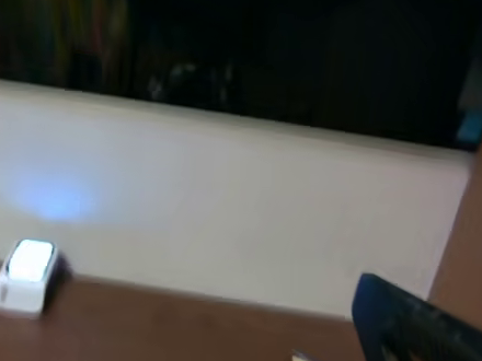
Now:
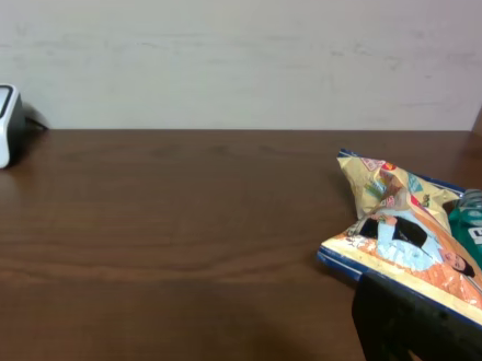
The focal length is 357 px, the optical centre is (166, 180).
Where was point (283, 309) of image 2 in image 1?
out of view
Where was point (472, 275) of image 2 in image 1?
out of view
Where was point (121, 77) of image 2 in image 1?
[138, 246]
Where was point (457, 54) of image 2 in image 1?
[398, 268]
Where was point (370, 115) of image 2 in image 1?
[332, 303]
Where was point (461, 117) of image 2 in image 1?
hidden
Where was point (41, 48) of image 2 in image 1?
[82, 217]
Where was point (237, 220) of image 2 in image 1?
out of view
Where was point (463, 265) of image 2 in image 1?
out of view
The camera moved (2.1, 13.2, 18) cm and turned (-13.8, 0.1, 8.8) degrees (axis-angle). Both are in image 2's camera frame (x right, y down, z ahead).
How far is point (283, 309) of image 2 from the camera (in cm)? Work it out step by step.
Match in image 1: out of view, so can't triangulate
Estimated depth ≈ 29.7 cm
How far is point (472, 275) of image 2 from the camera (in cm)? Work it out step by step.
Match in image 1: out of view, so can't triangulate
Estimated depth ≈ 27.1 cm
